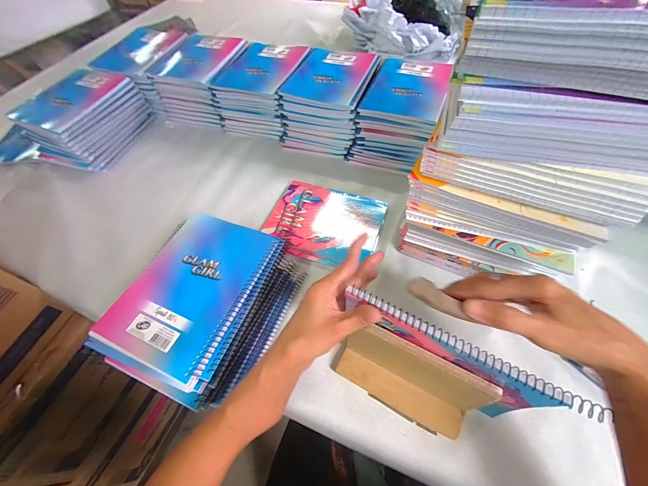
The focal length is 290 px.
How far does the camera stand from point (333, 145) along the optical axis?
2.060 ft

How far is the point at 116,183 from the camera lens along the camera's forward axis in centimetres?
60.3

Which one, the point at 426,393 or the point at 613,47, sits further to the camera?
the point at 426,393

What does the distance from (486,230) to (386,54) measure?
2.216ft

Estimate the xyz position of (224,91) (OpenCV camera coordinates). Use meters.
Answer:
(-0.216, -0.328, 0.620)

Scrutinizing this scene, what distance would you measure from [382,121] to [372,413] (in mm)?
483

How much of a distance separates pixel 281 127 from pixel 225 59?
21.7 centimetres

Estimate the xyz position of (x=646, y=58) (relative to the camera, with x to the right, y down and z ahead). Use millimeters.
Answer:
(208, -119, 185)

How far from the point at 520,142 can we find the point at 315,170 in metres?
0.402

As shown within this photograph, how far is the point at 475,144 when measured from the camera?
273 millimetres

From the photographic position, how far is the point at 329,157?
2.055 feet

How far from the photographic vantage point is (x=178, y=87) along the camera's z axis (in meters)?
0.660

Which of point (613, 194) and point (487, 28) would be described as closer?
point (487, 28)

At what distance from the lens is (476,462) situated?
12.94 inches

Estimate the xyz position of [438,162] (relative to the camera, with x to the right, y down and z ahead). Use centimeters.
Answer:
(12.4, -8.7, 31.0)

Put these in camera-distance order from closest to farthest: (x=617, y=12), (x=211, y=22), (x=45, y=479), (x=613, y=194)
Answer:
(x=617, y=12) < (x=613, y=194) < (x=45, y=479) < (x=211, y=22)

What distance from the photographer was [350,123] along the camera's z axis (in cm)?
56.0

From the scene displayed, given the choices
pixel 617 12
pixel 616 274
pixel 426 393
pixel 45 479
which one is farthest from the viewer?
pixel 45 479

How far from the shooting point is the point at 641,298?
424mm

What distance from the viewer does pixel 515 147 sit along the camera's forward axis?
0.864ft

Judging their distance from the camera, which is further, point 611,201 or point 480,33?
point 611,201

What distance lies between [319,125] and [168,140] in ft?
1.247

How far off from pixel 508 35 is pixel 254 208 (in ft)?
1.517
